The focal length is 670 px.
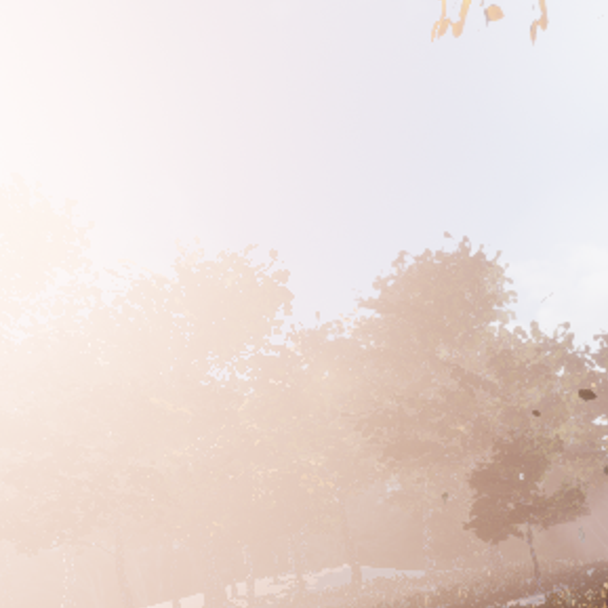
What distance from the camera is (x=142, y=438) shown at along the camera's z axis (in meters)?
57.3

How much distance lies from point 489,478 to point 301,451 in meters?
33.1

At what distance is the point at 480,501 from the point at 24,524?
3475cm

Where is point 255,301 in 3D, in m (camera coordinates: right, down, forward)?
(-4.26, 0.45, 71.33)

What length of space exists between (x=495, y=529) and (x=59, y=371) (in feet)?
139

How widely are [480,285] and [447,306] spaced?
3.04 m

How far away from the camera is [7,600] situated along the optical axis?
7644 cm

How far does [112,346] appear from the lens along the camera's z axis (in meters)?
64.3

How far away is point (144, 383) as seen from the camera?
6386 centimetres

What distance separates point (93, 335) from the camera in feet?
207

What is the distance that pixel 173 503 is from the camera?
60.2 metres

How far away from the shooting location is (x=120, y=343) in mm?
61965

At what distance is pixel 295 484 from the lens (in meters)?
74.0

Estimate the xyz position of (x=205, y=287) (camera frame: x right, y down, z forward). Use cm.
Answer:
(-850, -82, 6729)

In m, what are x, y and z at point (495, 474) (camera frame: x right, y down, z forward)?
(10.57, 9.43, 35.19)

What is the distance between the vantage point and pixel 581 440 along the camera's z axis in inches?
2125
